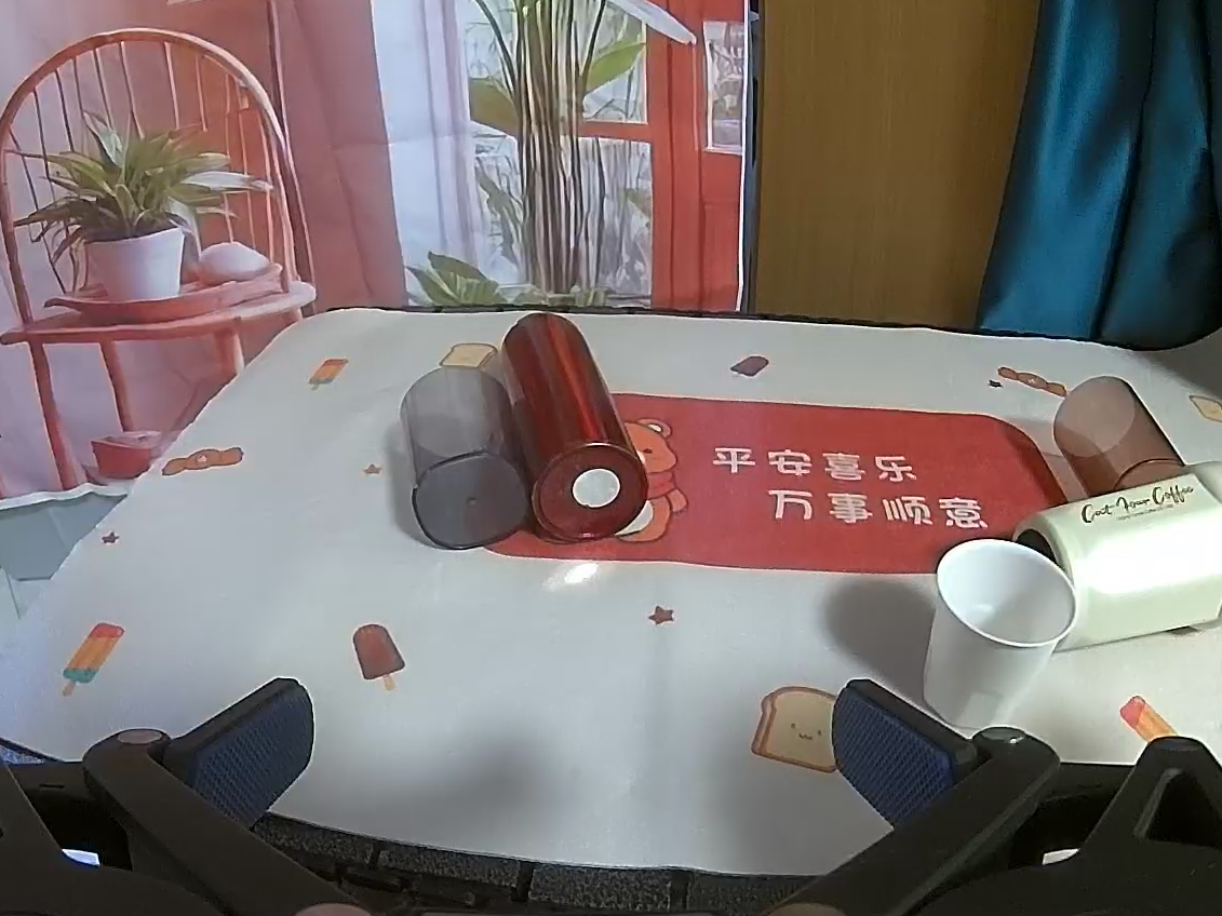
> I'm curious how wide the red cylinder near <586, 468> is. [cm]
5.5
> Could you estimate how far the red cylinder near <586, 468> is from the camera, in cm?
42.0
